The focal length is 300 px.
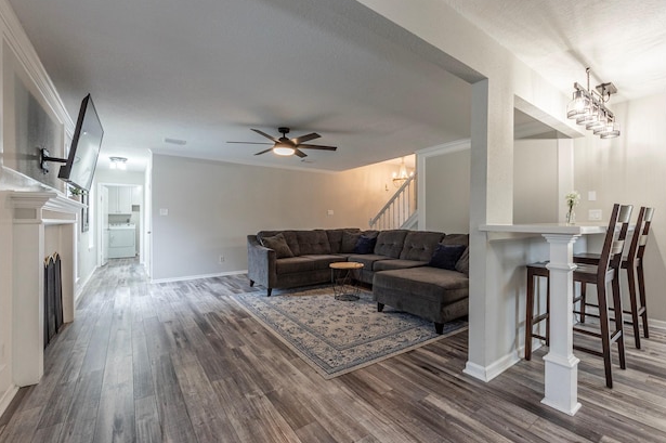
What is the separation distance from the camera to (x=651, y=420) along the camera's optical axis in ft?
5.21

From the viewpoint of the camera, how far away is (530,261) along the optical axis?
2418mm

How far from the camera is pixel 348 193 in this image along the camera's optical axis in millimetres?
7492

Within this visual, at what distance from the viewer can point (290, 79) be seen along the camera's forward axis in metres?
2.59

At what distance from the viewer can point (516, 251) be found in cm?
227

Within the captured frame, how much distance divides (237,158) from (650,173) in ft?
18.7

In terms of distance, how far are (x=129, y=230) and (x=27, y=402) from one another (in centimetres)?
790

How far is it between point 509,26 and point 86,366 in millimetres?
3776

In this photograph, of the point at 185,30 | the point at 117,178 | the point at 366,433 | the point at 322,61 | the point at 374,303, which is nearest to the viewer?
the point at 366,433

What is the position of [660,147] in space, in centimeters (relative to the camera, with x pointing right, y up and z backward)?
(314, 71, -288)

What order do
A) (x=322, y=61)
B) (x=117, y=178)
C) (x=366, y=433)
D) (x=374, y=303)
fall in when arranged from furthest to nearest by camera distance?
(x=117, y=178) > (x=374, y=303) > (x=322, y=61) > (x=366, y=433)

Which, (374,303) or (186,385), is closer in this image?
(186,385)

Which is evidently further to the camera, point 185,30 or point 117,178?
point 117,178

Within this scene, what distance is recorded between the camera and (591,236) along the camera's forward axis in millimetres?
3141

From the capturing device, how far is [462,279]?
297cm

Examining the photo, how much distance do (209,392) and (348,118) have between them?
9.97 ft

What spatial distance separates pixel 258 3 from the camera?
5.49 feet

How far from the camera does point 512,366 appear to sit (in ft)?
7.18

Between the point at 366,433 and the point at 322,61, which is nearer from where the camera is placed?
the point at 366,433

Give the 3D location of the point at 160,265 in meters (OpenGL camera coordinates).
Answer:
(-2.96, -0.76, -5.16)

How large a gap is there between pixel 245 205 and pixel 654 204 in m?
5.79

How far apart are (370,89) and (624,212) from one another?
2.11m

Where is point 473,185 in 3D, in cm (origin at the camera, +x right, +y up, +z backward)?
(99, 25, -210)
